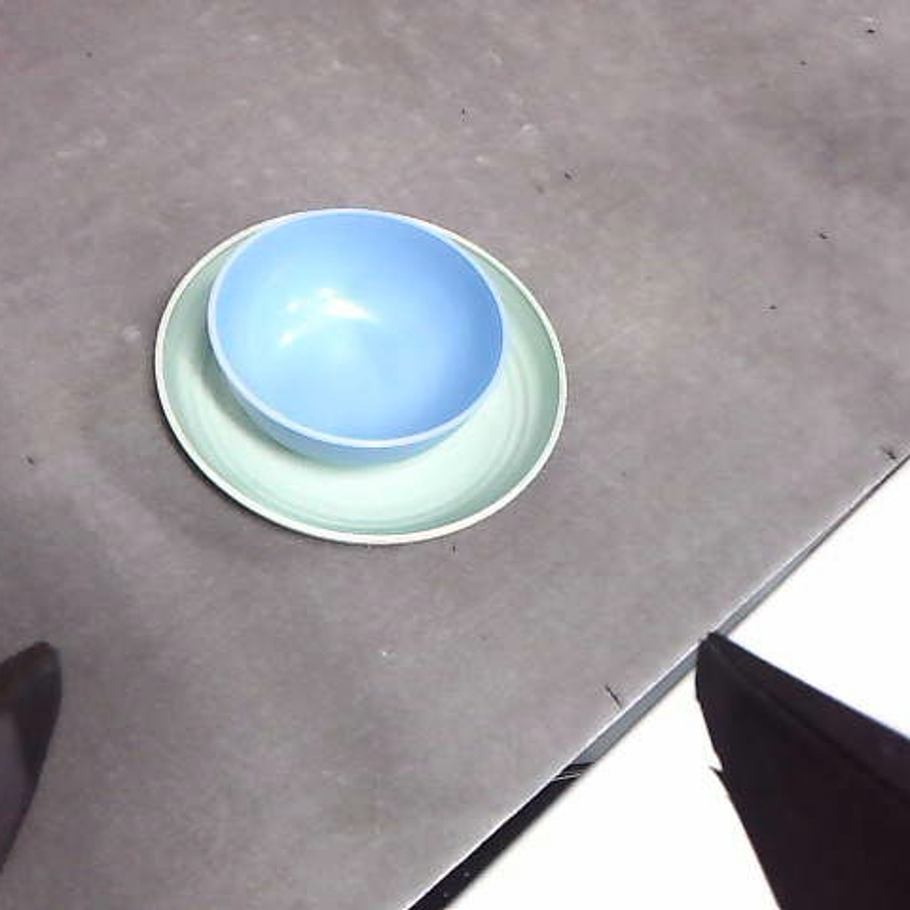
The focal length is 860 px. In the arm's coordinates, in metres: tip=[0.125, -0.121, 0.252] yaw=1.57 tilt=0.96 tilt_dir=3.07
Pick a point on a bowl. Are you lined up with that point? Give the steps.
Bowl: at (357, 327)
Spot straight below the gripper: (321, 897)
Gap right in the image ≈ 0.008 m
Gap up in the image ≈ 0.261 m
Image right, in the arm's axes = (cos(yaw), sin(yaw)) = (cos(1.57), sin(1.57)) = (0.001, 1.000)
Image up, in the arm's axes = (-sin(yaw), cos(yaw)) = (-1.000, 0.001)
Move = gap right × image right + gap up × image up = 0.008 × (0.001, 1.000) + 0.261 × (-1.000, 0.001) = (-0.261, 0.008) m
New position = tip + move = (0.125, -0.121) + (-0.261, 0.008) = (-0.136, -0.113) m
Length of the move = √((-0.261)² + 0.008²) = 0.261 m
Lined up (within 0.02 m)? 0.261 ≥ 0.02, so no
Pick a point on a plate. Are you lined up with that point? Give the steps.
Plate: at (440, 491)
Spot straight below the gripper: (321, 897)
Gap right in the image ≈ 0.049 m
Gap up in the image ≈ 0.167 m
Image right, in the arm's axes = (cos(yaw), sin(yaw)) = (cos(1.57), sin(1.57)) = (0.001, 1.000)
Image up, in the arm's axes = (-sin(yaw), cos(yaw)) = (-1.000, 0.001)
Move = gap right × image right + gap up × image up = 0.049 × (0.001, 1.000) + 0.167 × (-1.000, 0.001) = (-0.167, 0.049) m
New position = tip + move = (0.125, -0.121) + (-0.167, 0.049) = (-0.042, -0.072) m
Length of the move = √((-0.167)² + 0.049²) = 0.174 m
Lined up (within 0.02 m)? 0.174 ≥ 0.02, so no
